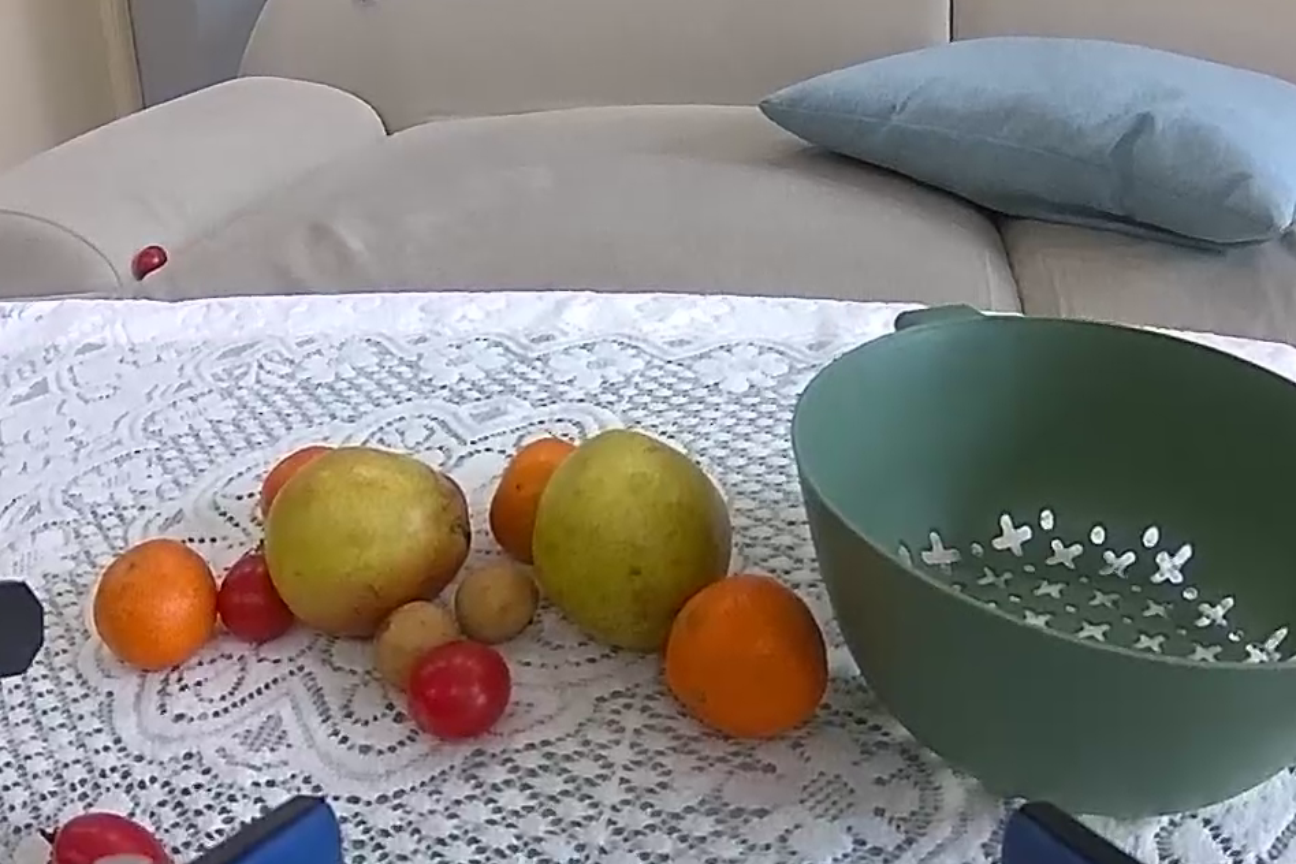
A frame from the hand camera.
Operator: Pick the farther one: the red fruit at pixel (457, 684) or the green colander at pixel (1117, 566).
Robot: green colander
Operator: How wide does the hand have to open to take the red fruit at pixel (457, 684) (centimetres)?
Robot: 3.1
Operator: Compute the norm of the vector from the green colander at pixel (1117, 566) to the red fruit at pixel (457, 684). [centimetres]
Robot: 24.0
